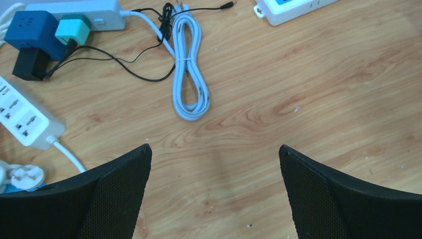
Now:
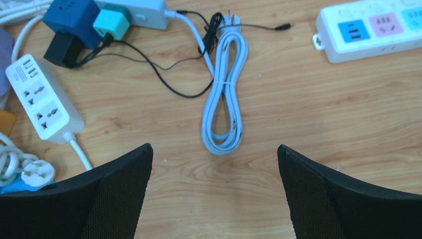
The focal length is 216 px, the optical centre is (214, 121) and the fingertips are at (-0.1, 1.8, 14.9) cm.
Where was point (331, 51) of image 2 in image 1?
[270, 14]
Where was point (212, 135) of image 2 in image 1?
[184, 106]
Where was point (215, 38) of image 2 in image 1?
[170, 25]
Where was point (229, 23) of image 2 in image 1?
[179, 11]
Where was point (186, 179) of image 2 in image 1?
[169, 150]
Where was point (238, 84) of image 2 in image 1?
[199, 59]
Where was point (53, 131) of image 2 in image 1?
[35, 136]
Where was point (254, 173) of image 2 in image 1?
[227, 129]
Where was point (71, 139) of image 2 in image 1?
[55, 141]
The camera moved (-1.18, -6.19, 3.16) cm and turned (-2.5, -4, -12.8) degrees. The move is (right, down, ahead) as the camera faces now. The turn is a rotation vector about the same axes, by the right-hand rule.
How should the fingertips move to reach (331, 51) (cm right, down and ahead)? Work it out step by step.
Same point in image 1: (270, 14)
Lens distortion: small
With the camera's turn undone = (270, 14) rotated by (2.5, 4, 12.8) degrees = (312, 17)
Shift in y = 17 - 51 = -34 px
Pixels from centre = 17 - 121 = -104 px
Depth = (focal length × move down - pixels from centre × move ahead) / shift = (216 × (-6.19) - (-104) × 3.16) / (-34) = (-1337.04 - (-328.64)) / (-34) = -1008.4 / (-34) = 29.7 cm
Right of the camera ≈ 16.3 cm
Down from the camera ≈ -9.8 cm
From the fingertips = (right, down, depth) - fingertips = (16.3, -9.8, 29.7) - (-0.1, 1.8, 14.9) = (16.4, -11.6, 14.8) cm
Between the fingers? no
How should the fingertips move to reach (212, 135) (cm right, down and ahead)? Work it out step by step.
Same point in image 1: (184, 106)
Lens distortion: small
With the camera's turn undone = (184, 106) rotated by (2.5, 4, 12.8) degrees = (204, 92)
Shift in y = 92 - 135 = -43 px
Pixels from centre = 92 - 121 = -29 px
Depth = (focal length × move down - pixels from centre × move ahead) / shift = (216 × (-6.19) - (-29) × 3.16) / (-43) = (-1337.04 - (-91.64)) / (-43) = -1245.4 / (-43) = 29.0 cm
Right of the camera = (x - centre x) × depth / focal length = (212 - 214) × 29.0 / 216 = -0.3 cm
Down from the camera = (y - centre y) × depth / focal length = (135 - 121) × 29.0 / 216 = 1.9 cm
From the fingertips = (right, down, depth) - fingertips = (-0.3, 1.9, 29.0) - (-0.1, 1.8, 14.9) = (-0.2, 0.1, 14.1) cm
Between the fingers? no
